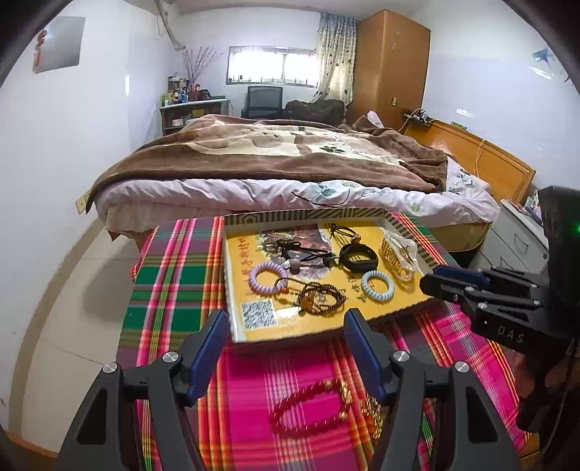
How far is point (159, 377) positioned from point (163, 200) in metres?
0.67

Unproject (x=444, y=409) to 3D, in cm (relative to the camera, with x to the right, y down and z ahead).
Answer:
(6.1, 6.0, 5.4)

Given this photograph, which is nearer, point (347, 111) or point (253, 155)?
point (253, 155)

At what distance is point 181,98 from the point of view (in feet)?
6.06

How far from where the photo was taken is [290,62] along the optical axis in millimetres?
2035

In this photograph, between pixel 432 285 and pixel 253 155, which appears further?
pixel 253 155

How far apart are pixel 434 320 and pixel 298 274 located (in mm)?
218

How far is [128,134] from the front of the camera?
1329 mm

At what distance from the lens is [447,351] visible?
0.23 m

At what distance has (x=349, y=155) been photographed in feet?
3.53

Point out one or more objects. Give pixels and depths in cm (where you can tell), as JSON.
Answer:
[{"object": "tray", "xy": [232, 290]}, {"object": "plaid cloth", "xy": [174, 283], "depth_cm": 28.5}, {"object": "red bead bracelet", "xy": [308, 409]}]

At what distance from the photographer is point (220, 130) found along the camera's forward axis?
40.46 inches

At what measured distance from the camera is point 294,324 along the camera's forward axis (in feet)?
0.83

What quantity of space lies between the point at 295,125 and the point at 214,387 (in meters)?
2.00

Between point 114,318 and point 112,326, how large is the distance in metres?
0.04

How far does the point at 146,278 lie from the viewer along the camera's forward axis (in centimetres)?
28.4

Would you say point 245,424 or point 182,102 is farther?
point 182,102

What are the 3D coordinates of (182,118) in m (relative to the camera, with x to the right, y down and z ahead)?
(-1.209, -1.566, 2.021)
